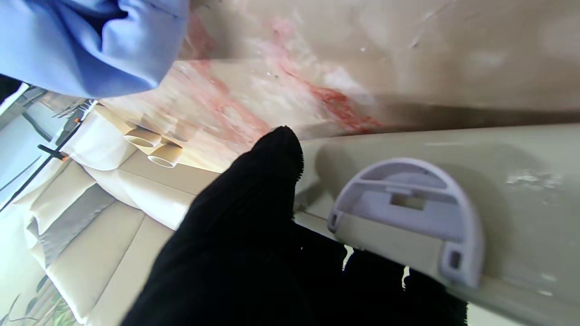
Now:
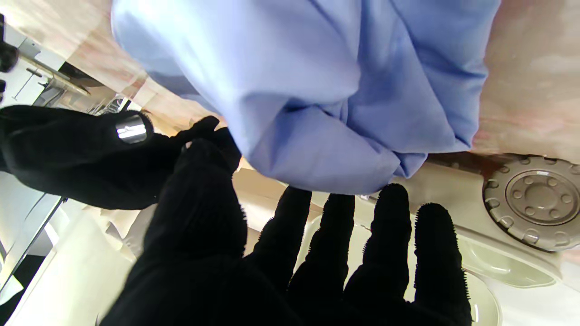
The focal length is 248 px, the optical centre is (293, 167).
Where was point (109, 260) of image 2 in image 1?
[21, 259]
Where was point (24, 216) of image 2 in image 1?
out of view
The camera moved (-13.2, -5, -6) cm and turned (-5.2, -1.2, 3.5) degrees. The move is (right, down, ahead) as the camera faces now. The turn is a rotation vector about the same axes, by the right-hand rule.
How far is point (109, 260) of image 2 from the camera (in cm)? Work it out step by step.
Match in image 1: (21, 259)
Lens distortion: too large to triangulate
Estimated depth ≈ 71.3 cm
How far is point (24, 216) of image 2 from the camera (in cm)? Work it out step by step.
Match in image 1: out of view, so can't triangulate
Estimated depth ≈ 154.0 cm
